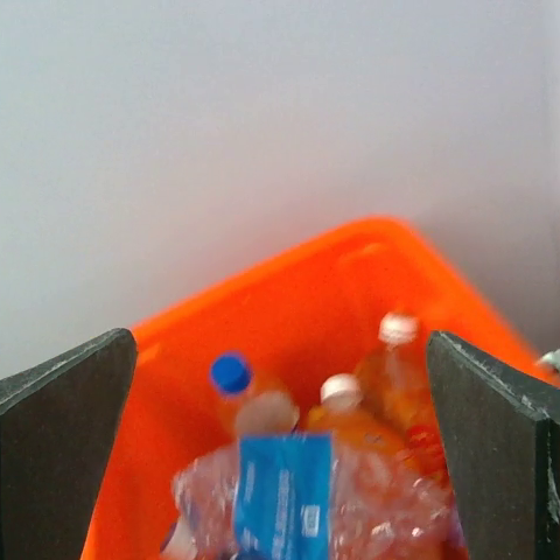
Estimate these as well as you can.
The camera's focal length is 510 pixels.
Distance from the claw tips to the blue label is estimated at 22.8cm.
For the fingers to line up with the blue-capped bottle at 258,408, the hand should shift 3.2cm left.
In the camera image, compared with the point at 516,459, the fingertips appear higher.
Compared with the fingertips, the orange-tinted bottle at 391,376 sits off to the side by 8.8cm right.
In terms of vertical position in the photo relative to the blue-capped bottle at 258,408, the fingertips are further up.
